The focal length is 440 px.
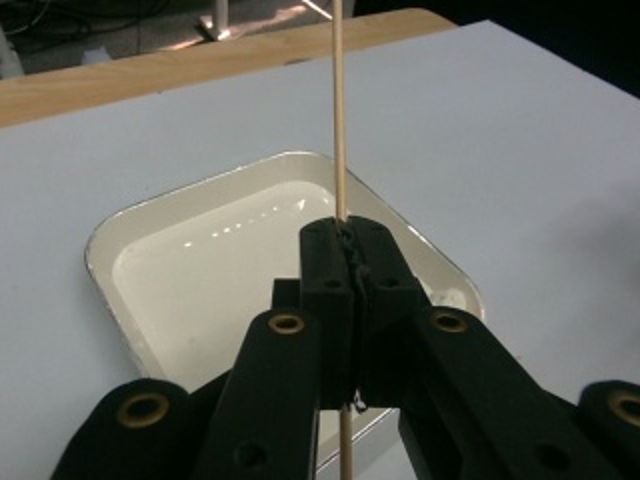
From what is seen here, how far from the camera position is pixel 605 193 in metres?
0.32

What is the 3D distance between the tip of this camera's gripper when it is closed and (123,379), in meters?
0.12

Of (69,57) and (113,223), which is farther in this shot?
(69,57)

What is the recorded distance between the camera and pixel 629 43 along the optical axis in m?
0.59

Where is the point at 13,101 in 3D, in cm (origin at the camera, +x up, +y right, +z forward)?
(10.7, -23.5, 32.0)

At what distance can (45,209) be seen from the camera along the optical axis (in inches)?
9.07

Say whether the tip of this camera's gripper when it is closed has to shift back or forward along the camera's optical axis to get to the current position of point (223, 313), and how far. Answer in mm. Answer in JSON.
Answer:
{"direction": "forward", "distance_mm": 93}

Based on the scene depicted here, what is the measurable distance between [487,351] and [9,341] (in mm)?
198

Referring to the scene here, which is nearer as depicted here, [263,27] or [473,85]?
[473,85]

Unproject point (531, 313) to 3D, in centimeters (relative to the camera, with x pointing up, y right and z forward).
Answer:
(-3.9, 11.2, 23.6)

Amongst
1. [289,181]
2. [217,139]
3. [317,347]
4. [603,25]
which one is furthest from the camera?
[603,25]

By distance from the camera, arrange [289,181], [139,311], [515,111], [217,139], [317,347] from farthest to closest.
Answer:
[515,111] → [217,139] → [289,181] → [139,311] → [317,347]

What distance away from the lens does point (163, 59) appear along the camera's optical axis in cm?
39.2

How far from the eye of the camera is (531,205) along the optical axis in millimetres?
297

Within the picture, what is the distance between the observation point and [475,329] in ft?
0.24

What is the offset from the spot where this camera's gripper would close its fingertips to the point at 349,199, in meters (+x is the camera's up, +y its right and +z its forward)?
(0.027, 0.012, 0.149)

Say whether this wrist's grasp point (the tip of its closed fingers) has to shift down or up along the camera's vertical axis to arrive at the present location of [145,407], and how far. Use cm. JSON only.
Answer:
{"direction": "down", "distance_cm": 2.1}

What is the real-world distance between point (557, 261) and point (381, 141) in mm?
140

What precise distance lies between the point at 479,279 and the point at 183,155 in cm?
19.5

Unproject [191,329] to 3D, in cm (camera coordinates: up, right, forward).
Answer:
(-4.1, -5.9, 19.6)

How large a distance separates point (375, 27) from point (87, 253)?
42.5 centimetres

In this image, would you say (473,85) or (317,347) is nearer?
(317,347)

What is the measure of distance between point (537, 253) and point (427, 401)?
0.754ft

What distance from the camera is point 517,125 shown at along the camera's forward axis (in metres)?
0.36

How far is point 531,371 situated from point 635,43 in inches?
23.09

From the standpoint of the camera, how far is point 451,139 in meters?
0.34

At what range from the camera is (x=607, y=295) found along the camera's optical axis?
25.3cm
